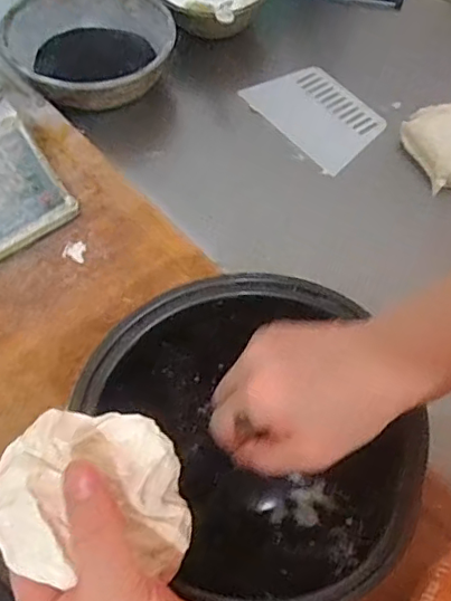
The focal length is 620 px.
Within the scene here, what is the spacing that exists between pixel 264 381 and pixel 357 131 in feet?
1.721

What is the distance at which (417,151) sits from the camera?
0.737m

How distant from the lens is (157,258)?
0.627 meters

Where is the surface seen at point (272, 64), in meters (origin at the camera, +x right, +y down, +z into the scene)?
(0.070, -0.339, 0.909)

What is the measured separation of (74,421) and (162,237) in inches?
13.28

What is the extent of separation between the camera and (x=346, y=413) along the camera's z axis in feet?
1.119

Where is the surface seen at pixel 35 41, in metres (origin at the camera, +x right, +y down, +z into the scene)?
(-0.234, -0.321, 0.812)

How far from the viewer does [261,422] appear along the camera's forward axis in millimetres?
346

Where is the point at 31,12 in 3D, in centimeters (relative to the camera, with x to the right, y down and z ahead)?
(-23.1, -34.7, 79.2)

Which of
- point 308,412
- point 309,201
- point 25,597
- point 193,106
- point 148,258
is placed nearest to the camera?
point 25,597

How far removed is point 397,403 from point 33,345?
0.362 metres

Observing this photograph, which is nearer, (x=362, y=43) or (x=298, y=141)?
(x=298, y=141)

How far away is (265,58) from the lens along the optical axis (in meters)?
0.895

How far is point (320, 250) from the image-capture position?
2.493 ft

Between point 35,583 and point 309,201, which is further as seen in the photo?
point 309,201

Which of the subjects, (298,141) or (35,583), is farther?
(298,141)

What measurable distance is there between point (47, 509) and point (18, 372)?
290mm

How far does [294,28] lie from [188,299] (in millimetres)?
629

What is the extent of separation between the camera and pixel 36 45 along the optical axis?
0.815m

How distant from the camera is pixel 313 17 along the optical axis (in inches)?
36.00

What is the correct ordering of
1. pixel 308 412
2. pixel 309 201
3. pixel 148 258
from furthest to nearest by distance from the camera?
pixel 309 201, pixel 148 258, pixel 308 412

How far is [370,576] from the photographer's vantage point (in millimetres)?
348

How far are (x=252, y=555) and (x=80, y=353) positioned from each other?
23.5cm
